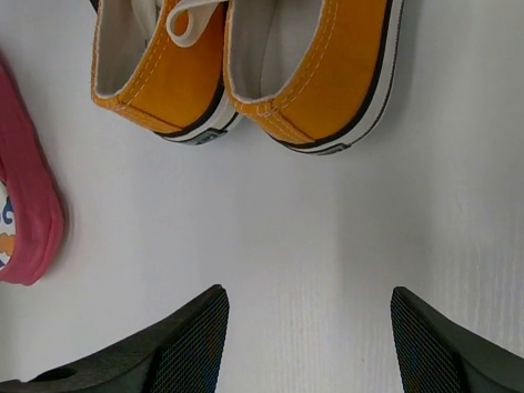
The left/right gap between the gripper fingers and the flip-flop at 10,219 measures 22.4 cm to the left.
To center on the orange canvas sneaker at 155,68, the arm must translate left.
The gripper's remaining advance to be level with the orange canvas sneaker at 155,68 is 9.8 cm.
